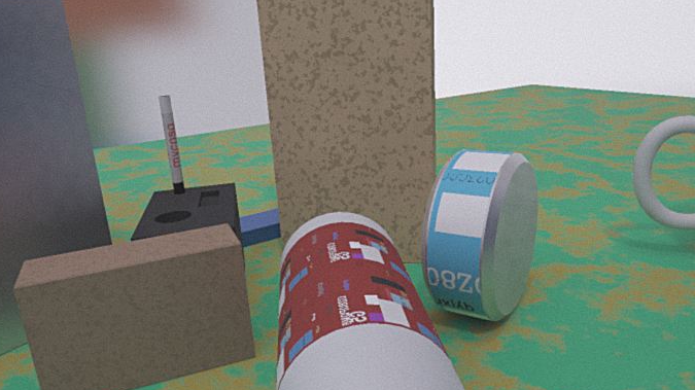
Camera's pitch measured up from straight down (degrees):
73
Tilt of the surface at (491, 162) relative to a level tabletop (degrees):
13
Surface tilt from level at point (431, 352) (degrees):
39
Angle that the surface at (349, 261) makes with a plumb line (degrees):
90
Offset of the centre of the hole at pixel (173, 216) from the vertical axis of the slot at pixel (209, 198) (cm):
3
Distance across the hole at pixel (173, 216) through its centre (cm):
2
